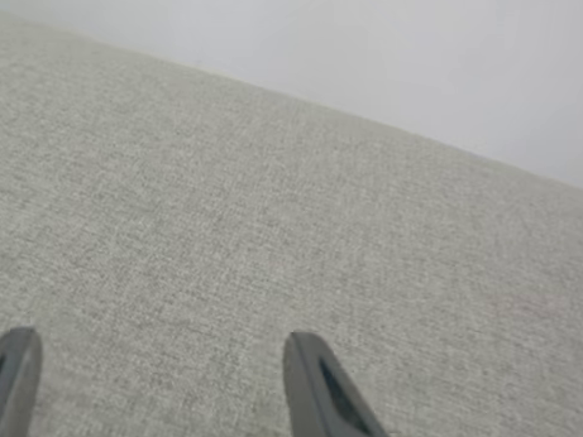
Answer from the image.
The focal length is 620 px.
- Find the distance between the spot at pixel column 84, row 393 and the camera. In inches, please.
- 4.4 in.
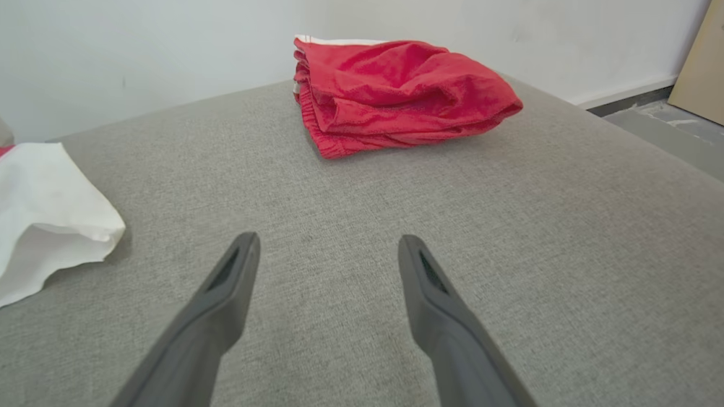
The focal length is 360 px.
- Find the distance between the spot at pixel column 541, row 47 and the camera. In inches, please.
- 30.4 in.
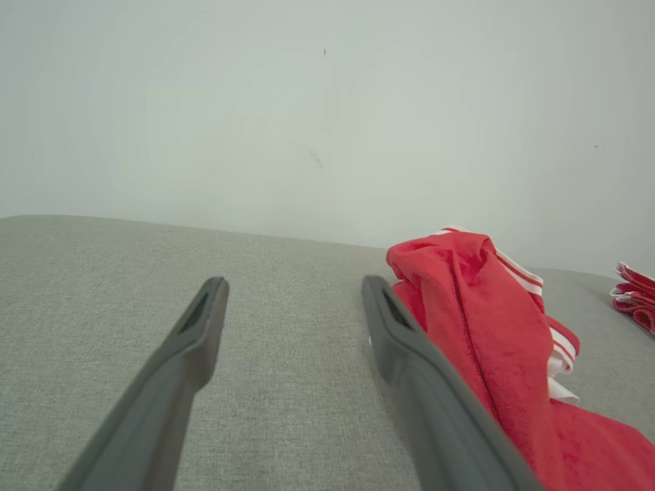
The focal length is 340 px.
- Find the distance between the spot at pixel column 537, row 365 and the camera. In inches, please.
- 7.5 in.
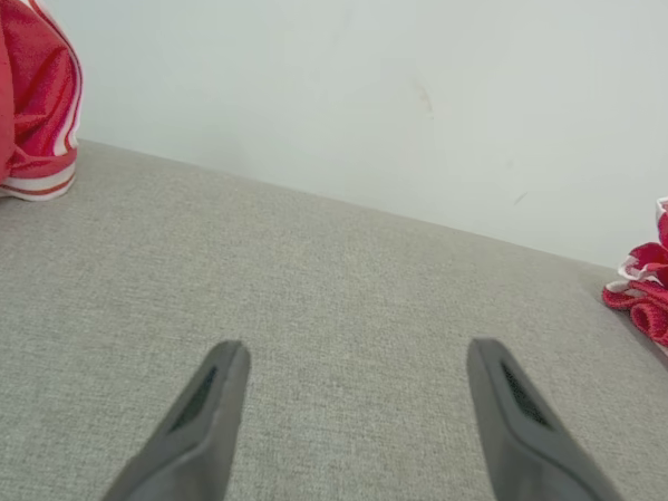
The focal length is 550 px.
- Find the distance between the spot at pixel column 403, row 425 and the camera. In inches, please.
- 9.3 in.
